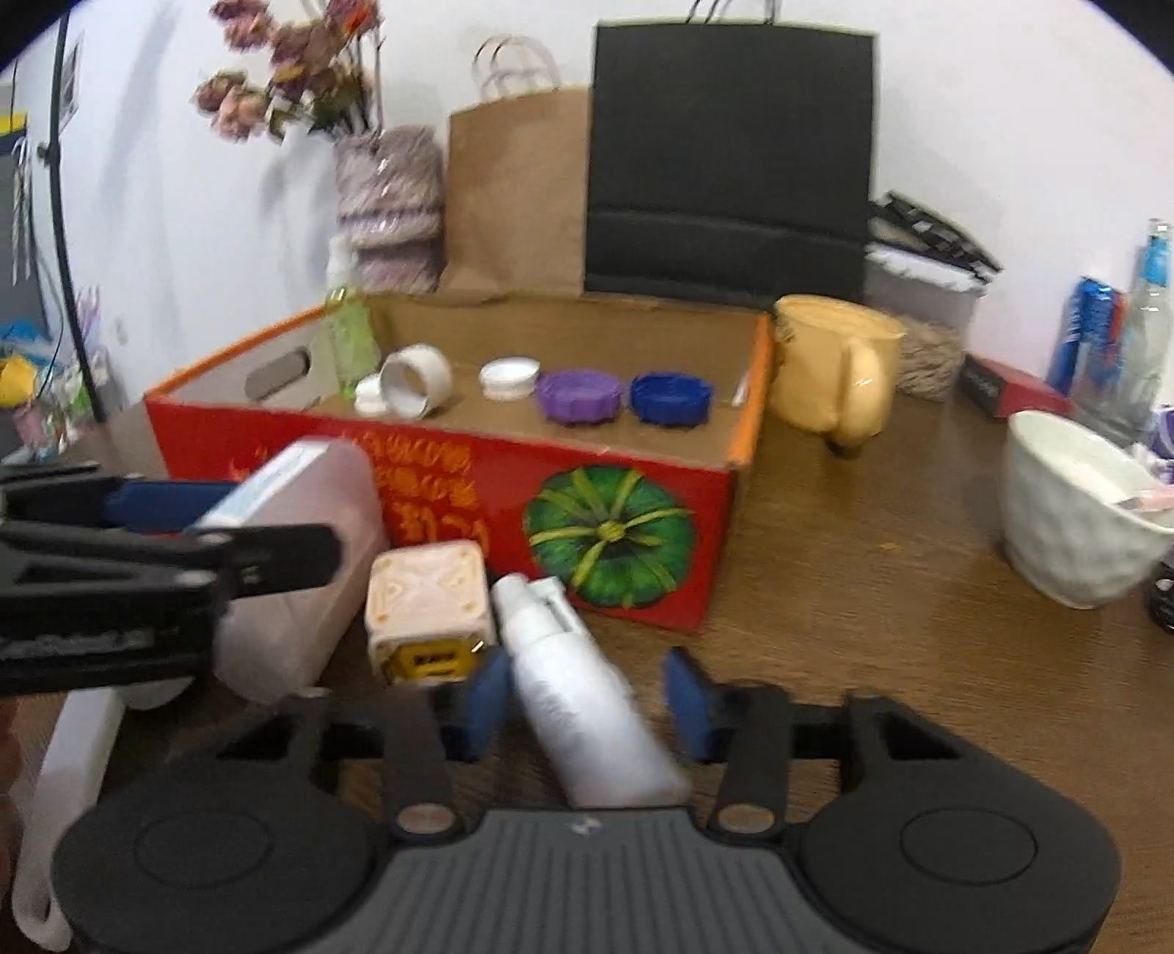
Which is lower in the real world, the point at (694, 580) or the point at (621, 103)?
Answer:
the point at (694, 580)
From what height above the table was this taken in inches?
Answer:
approximately 5.9 inches
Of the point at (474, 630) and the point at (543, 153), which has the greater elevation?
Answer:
the point at (543, 153)
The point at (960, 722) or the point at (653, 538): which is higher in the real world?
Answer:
the point at (653, 538)
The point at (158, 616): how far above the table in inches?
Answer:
approximately 3.4 inches
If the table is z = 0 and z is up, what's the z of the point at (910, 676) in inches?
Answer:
approximately 0.0 inches
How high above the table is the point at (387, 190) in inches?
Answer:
approximately 6.5 inches
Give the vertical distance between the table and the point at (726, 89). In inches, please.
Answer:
approximately 9.9 inches
